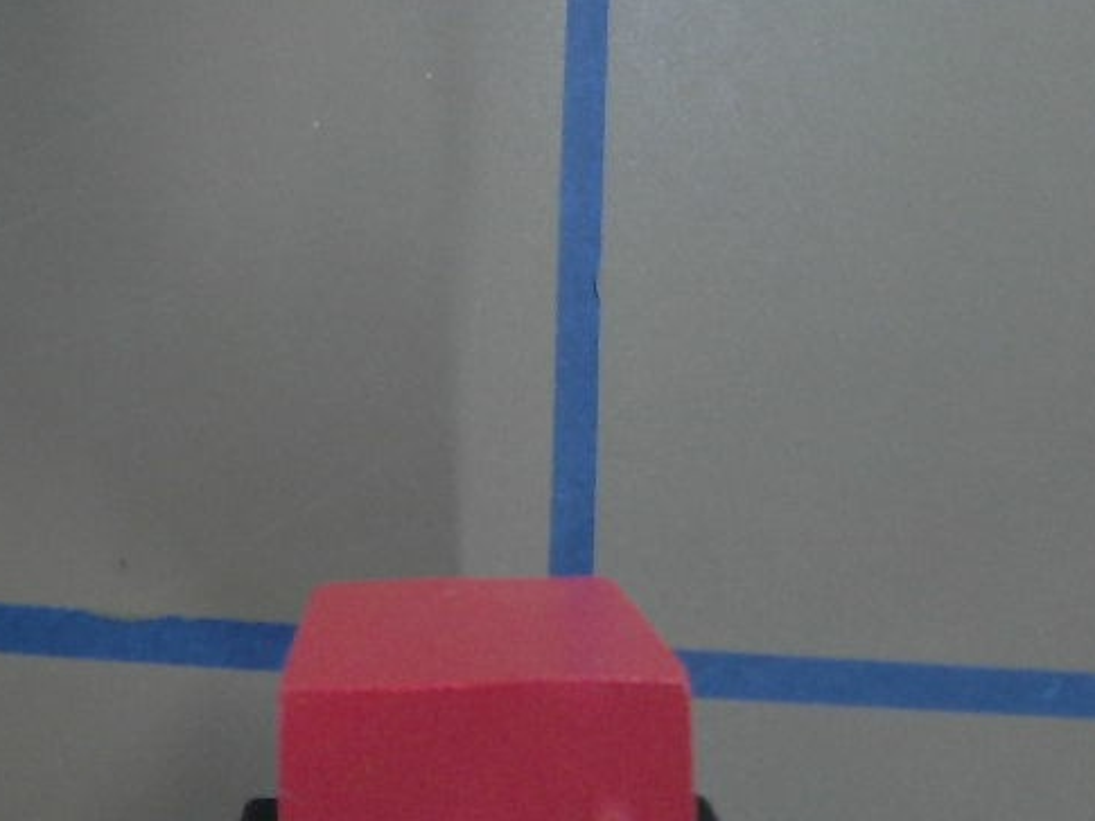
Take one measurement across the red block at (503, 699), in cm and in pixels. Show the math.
Actual span: about 5.3 cm
Opposite edges: (283, 699), (689, 699)
Span in pixels = 689 - 283 = 406 px
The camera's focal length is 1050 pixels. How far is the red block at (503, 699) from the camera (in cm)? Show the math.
Depth = focal length * actual span / span in pixels = 1050 * 5.3 / 406 = 13.7 cm
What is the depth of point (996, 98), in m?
0.250
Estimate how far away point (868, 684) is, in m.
0.231
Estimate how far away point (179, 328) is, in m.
0.232
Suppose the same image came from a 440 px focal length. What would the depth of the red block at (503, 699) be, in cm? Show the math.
Depth = focal length * actual span / span in pixels = 440 * 5.3 / 406 = 5.7 cm
